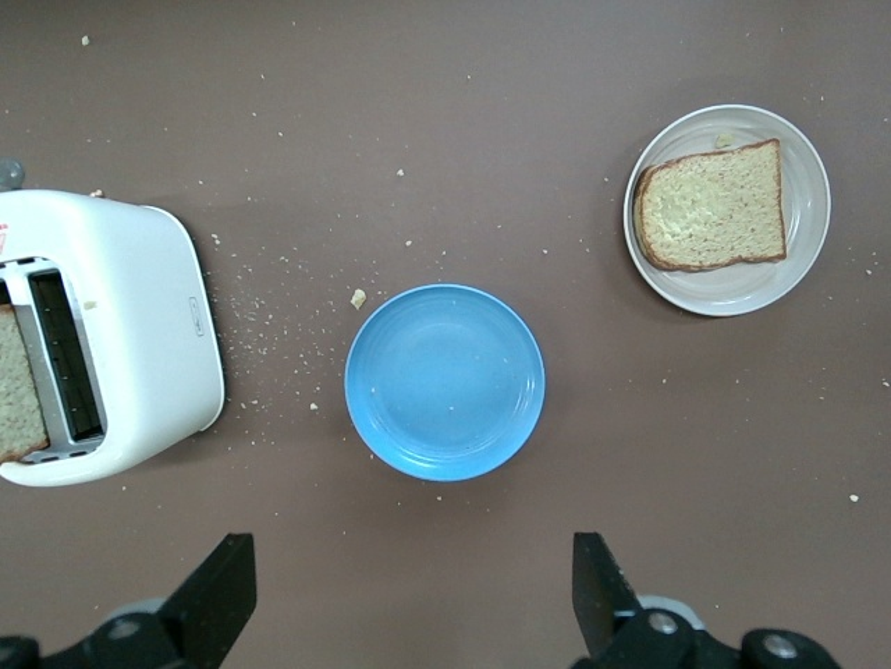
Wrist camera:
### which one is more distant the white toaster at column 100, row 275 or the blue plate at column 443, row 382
blue plate

